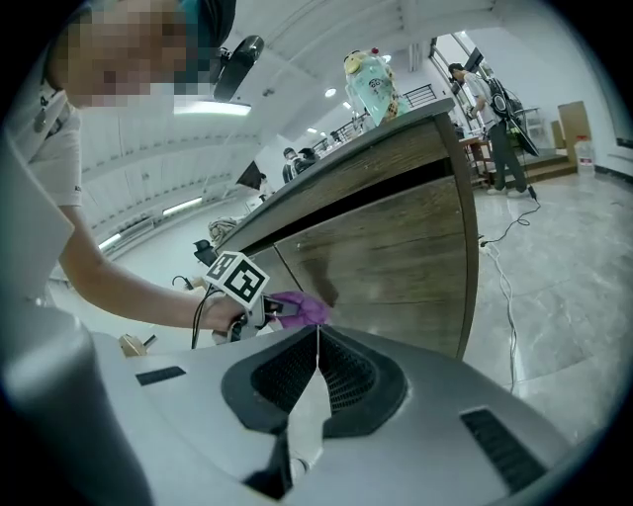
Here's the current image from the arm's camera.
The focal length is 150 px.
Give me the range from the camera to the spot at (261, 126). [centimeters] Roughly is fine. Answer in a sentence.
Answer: From the viewpoint of this photo, the spot at (261, 126) is 261 centimeters away.
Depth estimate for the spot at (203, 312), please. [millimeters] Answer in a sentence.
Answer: Relative to the camera, the spot at (203, 312) sits at a depth of 200 millimeters.
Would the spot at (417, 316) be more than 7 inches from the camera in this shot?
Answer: yep
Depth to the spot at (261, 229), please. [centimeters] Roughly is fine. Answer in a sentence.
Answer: The camera sees the spot at (261, 229) at a depth of 35 centimeters.
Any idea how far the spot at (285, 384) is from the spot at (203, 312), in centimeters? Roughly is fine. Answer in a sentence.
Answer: The distance separating the spot at (285, 384) and the spot at (203, 312) is roughly 21 centimeters.
